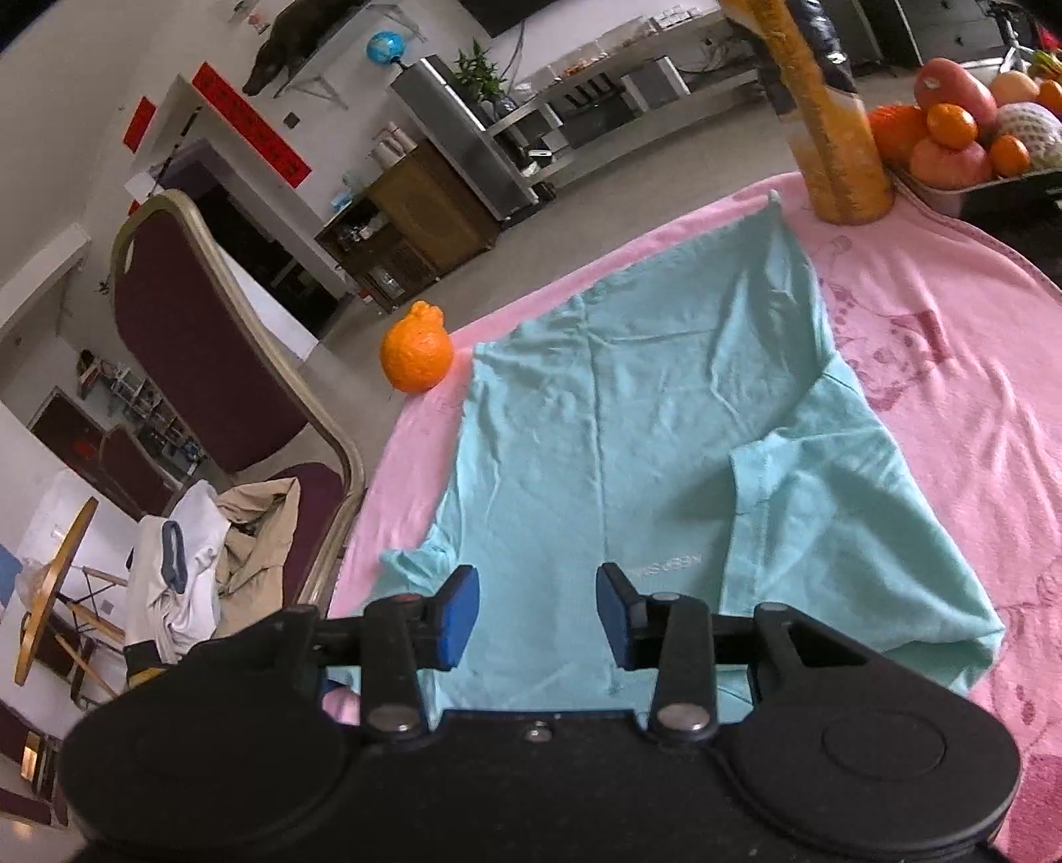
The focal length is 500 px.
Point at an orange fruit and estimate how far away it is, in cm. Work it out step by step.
Position in the image: (418, 348)
Edges: (390, 381), (443, 326)
Size in the image = √((443 − 390)² + (381 − 326)²) = 76 px
Physical size ≈ 9.7 cm
Distance = focal length × physical size / size in the image = 500 × 9.7 / 76 = 63.8 cm
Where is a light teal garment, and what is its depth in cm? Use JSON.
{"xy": [680, 427], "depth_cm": 33.5}
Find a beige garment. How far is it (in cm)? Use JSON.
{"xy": [249, 573], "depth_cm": 48.8}
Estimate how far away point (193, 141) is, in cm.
234.1
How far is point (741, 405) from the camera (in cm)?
31.2
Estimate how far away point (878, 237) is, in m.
0.319
